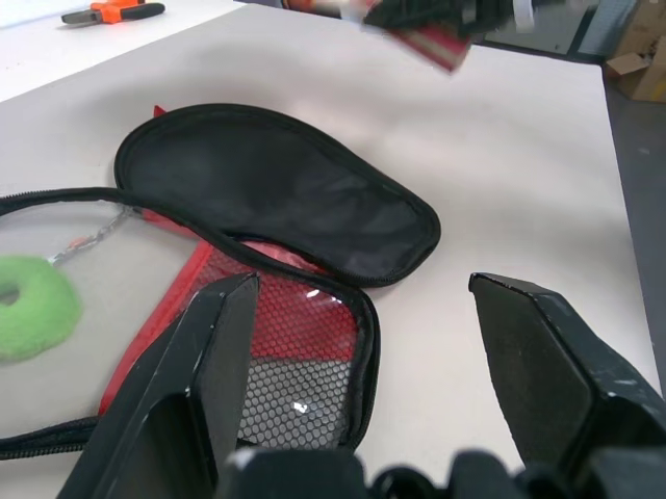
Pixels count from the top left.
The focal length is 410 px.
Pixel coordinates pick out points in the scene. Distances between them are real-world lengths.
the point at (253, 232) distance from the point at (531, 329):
23.6 cm
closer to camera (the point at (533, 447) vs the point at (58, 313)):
The point at (533, 447)
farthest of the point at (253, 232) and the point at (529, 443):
The point at (253, 232)
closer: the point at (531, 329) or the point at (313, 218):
The point at (531, 329)
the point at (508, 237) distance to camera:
31.2 cm
